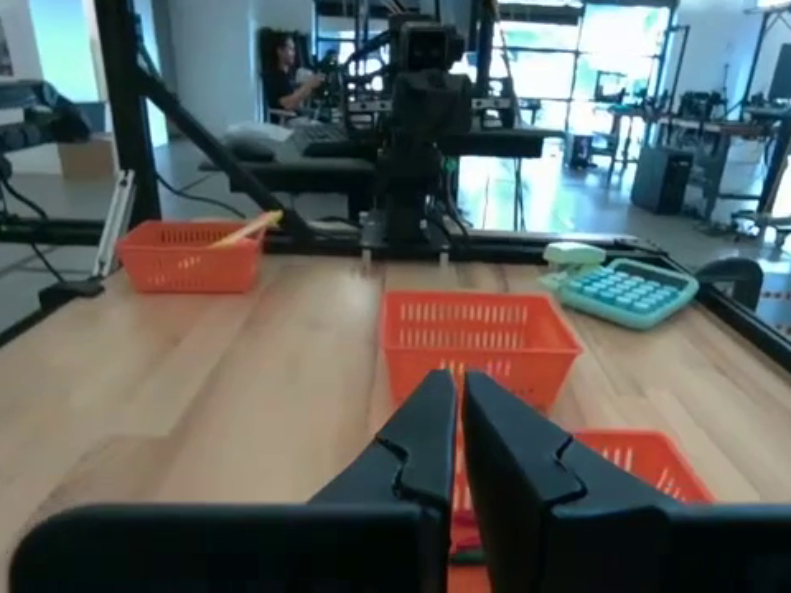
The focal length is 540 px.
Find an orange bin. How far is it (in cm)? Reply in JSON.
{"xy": [173, 262], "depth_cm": 58.9}
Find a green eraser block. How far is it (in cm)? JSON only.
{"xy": [566, 252], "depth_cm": 66.0}
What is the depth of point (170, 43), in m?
4.214
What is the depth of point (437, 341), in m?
0.495
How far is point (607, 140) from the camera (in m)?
4.260
